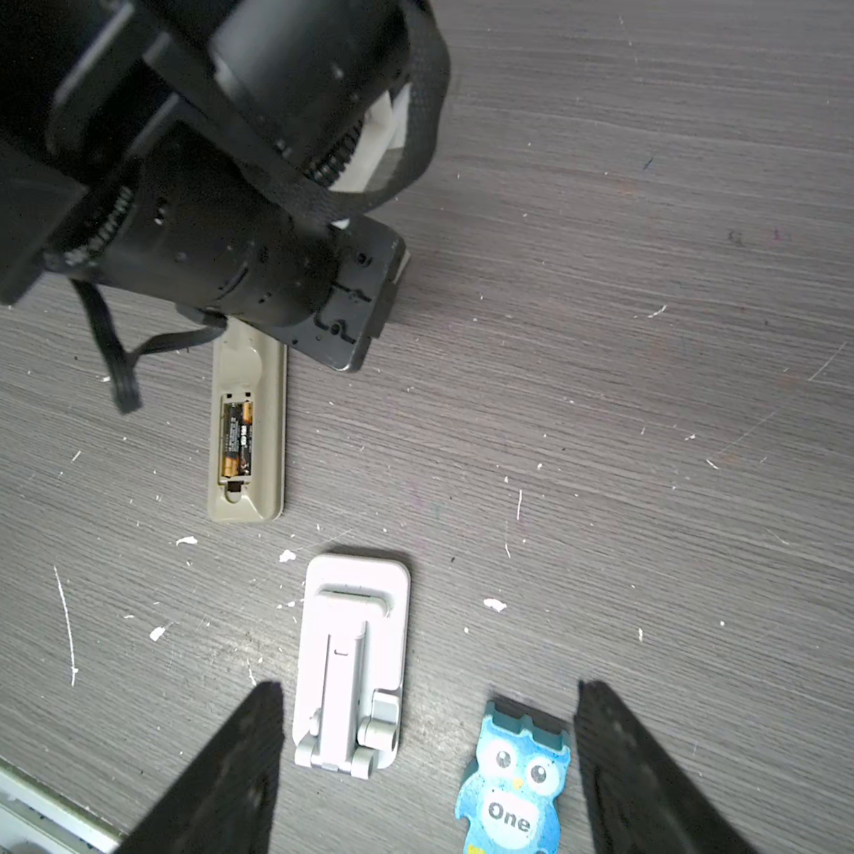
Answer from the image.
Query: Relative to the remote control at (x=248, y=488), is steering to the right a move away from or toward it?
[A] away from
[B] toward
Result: A
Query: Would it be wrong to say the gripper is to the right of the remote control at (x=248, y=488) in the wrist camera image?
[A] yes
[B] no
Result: B
